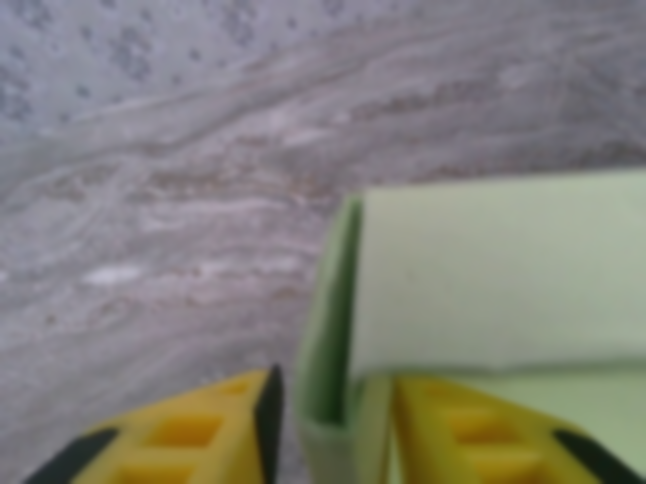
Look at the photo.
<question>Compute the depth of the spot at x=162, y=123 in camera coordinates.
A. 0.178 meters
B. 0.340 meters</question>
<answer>B. 0.340 meters</answer>
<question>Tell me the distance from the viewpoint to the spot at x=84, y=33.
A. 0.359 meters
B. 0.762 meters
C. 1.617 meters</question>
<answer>A. 0.359 meters</answer>
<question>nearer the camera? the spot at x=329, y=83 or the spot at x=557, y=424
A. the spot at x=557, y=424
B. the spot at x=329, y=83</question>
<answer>A. the spot at x=557, y=424</answer>
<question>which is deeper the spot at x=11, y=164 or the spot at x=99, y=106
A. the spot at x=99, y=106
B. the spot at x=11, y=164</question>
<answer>A. the spot at x=99, y=106</answer>
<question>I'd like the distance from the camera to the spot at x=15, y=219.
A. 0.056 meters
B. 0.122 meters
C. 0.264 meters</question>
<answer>C. 0.264 meters</answer>
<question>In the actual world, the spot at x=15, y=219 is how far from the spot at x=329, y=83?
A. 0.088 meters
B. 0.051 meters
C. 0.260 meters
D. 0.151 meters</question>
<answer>C. 0.260 meters</answer>
